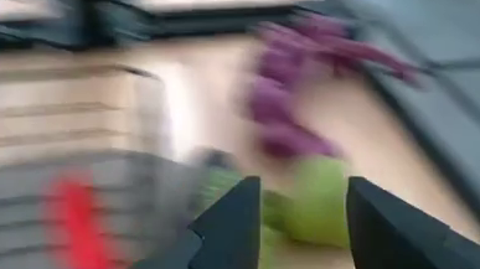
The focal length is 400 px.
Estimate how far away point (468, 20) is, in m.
3.045
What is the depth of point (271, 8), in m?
0.704
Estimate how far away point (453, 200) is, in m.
0.432
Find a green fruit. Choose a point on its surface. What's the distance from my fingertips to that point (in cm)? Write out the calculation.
Where the fingertips would meet: pixel (301, 201), depth ≈ 10.9 cm
Green fruit: pixel (315, 217), depth ≈ 33.7 cm
Forward = object depth - fingertip depth = 33.7 - 10.9 = 22.8 cm
Right of the fingertips ≈ 3.4 cm
Down from the fingertips ≈ 5.3 cm
Straight-line distance = √(forward² + right² + down²) = √(22.8² + 3.4² + 5.3²) = 23.7 cm
